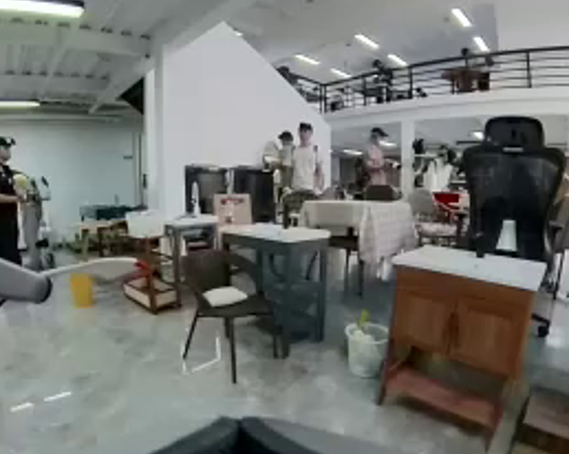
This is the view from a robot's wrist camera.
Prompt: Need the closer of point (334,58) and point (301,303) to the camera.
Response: point (301,303)

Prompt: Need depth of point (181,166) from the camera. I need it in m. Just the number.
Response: 3.81

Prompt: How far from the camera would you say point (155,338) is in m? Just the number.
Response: 2.29

